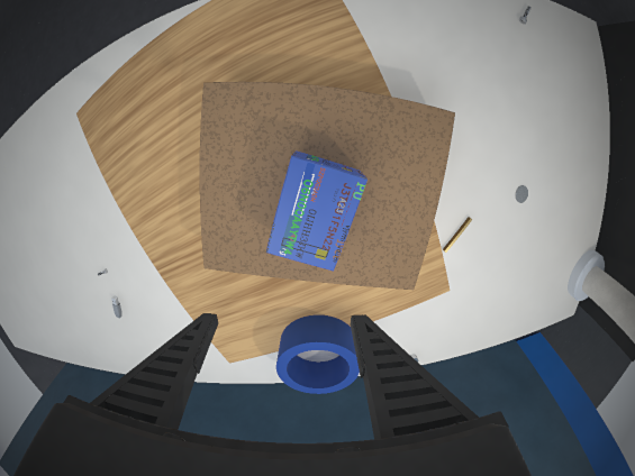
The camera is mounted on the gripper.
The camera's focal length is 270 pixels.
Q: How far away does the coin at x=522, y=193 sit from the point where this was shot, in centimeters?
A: Approximately 25.9cm.
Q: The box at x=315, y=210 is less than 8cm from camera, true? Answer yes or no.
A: no
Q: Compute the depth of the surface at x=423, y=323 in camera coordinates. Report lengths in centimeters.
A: I'd estimate 33.3cm.
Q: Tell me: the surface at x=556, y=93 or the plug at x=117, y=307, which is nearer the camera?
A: The surface at x=556, y=93 is closer.
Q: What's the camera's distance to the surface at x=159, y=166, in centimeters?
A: Its depth is about 25.2cm.
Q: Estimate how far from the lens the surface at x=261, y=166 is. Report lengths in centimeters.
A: Looks like 20.4cm.
